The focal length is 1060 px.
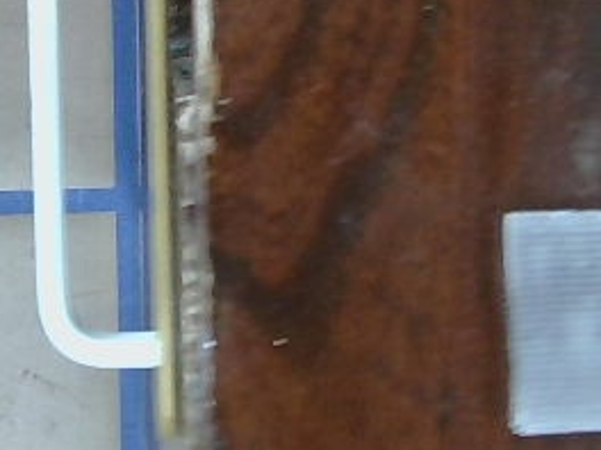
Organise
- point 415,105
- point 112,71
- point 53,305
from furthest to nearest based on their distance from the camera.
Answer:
point 112,71, point 53,305, point 415,105

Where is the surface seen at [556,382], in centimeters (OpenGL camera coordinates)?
(5.9, -3.6, -24.7)

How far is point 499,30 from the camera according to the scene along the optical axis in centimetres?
23.6

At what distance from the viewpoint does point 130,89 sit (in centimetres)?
42.4

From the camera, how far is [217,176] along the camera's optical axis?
22.6cm

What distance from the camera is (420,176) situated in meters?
0.236

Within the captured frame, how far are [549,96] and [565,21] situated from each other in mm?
17

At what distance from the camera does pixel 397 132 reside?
0.234 meters

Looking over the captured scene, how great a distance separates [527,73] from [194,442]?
0.111 m

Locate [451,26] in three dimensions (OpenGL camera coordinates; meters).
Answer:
(0.034, 0.044, -0.234)

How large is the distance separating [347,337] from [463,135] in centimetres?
5.2

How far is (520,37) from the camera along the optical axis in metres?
0.238

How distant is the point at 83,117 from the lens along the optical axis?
0.421 meters

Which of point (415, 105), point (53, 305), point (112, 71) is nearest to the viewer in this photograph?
point (415, 105)

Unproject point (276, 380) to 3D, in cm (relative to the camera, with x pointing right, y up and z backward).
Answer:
(-0.5, -3.4, -23.4)

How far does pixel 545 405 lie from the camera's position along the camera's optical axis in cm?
24.7

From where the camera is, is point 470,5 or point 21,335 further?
point 21,335

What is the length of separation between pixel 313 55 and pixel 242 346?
6.5 cm

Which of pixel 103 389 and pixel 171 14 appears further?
pixel 103 389

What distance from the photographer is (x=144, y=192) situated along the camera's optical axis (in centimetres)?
42.4

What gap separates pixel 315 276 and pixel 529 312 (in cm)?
5.0

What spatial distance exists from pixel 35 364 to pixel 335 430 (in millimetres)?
221

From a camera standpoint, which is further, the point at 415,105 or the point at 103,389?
the point at 103,389
